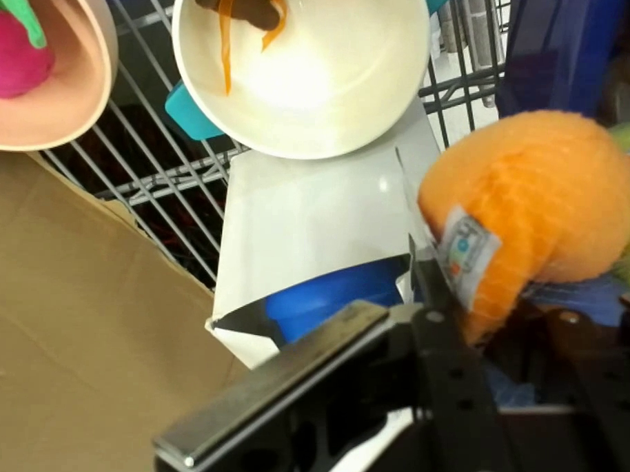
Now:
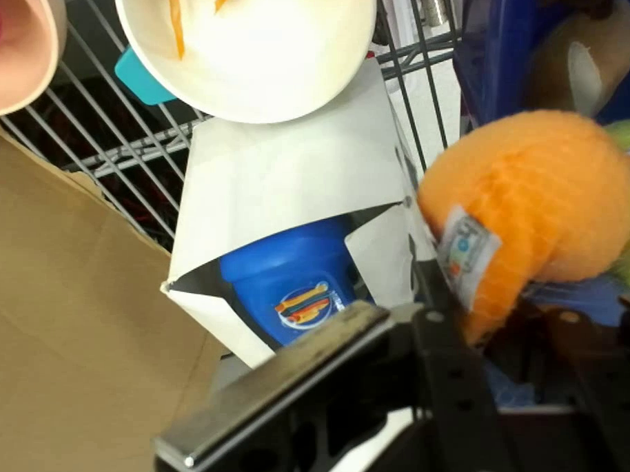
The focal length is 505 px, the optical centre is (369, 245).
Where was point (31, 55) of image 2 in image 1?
[79, 89]
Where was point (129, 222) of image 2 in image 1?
[160, 250]
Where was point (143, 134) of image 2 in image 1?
[178, 162]
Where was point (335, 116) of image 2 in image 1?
[378, 154]
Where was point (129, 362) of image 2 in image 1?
[157, 392]
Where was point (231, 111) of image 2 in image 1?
[274, 146]
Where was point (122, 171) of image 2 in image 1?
[156, 200]
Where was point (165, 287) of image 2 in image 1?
[209, 325]
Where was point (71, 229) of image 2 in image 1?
[104, 258]
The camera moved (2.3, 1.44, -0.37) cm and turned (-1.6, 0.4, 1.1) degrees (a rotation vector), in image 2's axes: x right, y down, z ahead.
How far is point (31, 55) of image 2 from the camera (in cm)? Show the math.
Match in image 1: (79, 89)
Lens distortion: small
Without the rotation = (79, 89) rotated by (1.6, -0.4, -1.1) degrees = (69, 78)
Shift in x = 69 − 31 = 38 px
Pixels from centre = 69 − 369 = -300 px
Depth = (focal length × move right − pixels from centre × move ahead) / shift = (505 × 2.3 − (-300) × (-0.37)) / 38 = (1161.5 − 111) / 38 = 1050.5 / 38 = 27.6 cm
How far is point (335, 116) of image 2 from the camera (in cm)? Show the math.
Match in image 1: (378, 154)
Lens distortion: small
Without the rotation = (378, 154) rotated by (1.6, -0.4, -1.1) degrees = (373, 139)
Shift in x = 373 − 335 = 38 px
Pixels from centre = 373 − 369 = 4 px
Depth = (focal length × move right − pixels from centre × move ahead) / shift = (505 × 2.3 − 4 × (-0.37)) / 38 = (1161.5 − (-1.48)) / 38 = 1162.98 / 38 = 30.6 cm
